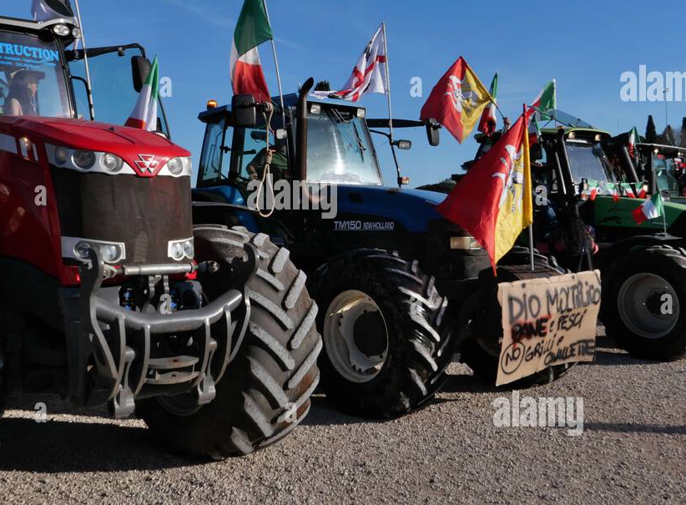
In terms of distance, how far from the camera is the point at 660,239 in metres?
8.31

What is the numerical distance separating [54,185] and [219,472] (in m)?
1.74

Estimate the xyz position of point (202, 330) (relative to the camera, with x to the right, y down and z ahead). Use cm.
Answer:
(-62, 34, 342)

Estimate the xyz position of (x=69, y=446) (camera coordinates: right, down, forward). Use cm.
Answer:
(-158, 112, 449)

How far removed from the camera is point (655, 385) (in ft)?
22.2

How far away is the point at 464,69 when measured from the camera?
989cm

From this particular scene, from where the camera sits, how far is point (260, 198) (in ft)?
22.7

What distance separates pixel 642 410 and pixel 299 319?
3043 mm

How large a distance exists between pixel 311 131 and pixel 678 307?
13.0ft

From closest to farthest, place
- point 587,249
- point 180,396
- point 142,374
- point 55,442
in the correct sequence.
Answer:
point 142,374, point 180,396, point 55,442, point 587,249

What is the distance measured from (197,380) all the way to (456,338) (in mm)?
2413

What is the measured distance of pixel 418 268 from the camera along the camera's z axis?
5648 millimetres

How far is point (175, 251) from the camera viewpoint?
11.8ft

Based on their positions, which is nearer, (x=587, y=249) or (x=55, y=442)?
(x=55, y=442)

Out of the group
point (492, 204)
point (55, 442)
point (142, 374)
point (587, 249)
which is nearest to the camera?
point (142, 374)

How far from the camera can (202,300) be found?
362 centimetres

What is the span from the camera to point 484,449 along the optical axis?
4774mm

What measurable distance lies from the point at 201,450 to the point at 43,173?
172 cm

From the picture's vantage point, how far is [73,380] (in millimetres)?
3208

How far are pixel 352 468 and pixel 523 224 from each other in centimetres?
249

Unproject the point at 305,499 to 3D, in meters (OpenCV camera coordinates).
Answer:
(-0.18, 1.19, 3.80)

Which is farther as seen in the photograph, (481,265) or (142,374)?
(481,265)

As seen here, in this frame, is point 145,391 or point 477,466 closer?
point 145,391
